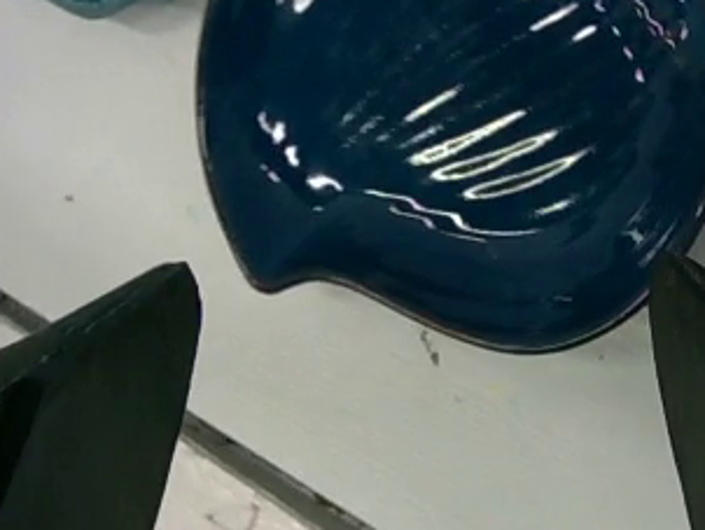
Let me know whether the navy shell-shaped plate located at [519, 52] is farther from the camera than 0.38 meters. (Y/N) -> N
What's the z-distance of the spot at pixel [647, 286] from the camera, in metres? -> 0.222 meters
Depth of the spot at pixel [159, 122] from the viewer, in metres? -> 0.336 meters
